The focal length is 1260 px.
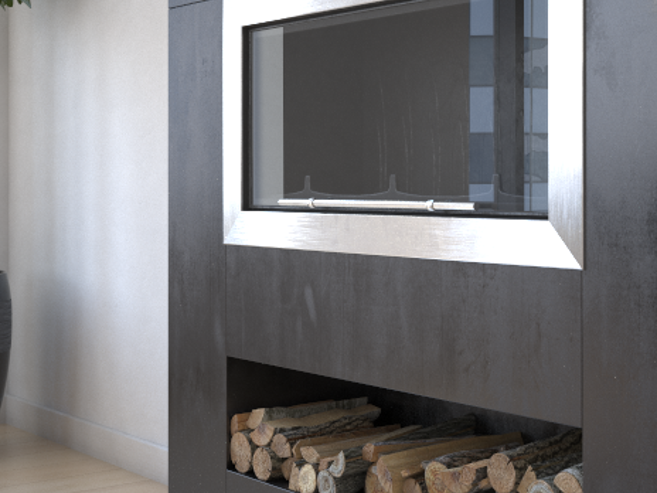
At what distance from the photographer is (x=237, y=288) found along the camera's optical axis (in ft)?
8.45

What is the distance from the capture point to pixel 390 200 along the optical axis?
2.17 m

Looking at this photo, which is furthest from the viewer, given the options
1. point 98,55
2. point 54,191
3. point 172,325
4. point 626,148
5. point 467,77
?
point 54,191

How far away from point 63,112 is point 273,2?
1.77 meters

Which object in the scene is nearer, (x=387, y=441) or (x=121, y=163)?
(x=387, y=441)

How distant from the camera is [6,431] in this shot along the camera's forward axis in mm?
4299

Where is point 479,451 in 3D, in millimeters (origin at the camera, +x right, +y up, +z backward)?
(262, -354, -2181)

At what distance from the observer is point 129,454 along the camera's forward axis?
368cm

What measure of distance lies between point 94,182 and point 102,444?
78 cm

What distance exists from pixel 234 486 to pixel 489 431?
542 millimetres

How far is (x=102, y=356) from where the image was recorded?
3.84 metres

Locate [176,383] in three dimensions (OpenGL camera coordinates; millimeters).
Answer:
(-329, -296, -2793)

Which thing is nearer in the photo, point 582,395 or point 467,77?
point 582,395

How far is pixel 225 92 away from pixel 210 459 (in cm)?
77

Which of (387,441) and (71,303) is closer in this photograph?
(387,441)

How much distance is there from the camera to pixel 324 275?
7.60 feet

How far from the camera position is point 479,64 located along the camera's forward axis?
6.46 ft

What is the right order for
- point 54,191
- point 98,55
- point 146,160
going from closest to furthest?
point 146,160 < point 98,55 < point 54,191

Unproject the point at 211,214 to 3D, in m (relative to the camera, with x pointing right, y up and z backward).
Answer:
(-0.24, 0.07, -2.65)

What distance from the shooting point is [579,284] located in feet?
5.88

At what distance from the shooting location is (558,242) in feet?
5.96

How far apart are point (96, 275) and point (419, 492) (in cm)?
194

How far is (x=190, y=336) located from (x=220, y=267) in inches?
7.8
